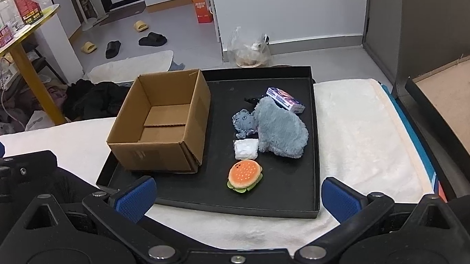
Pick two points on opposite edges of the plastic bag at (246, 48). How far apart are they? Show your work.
Actual span ≈ 22.9 cm
Edges: (229, 44), (270, 54)
Span in the image = √((270 − 229)² + (54 − 44)²) = 42 px
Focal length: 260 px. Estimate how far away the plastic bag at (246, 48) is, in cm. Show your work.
Distance from the camera = focal length × actual span ÷ span in the image = 260 × 22.9 ÷ 42 = 141.8 cm
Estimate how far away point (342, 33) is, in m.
1.43
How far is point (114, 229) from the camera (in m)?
0.06
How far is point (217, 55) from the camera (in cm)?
157.7
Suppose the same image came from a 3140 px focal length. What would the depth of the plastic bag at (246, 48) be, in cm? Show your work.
Distance from the camera = focal length × actual span ÷ span in the image = 3140 × 22.9 ÷ 42 = 1712.0 cm
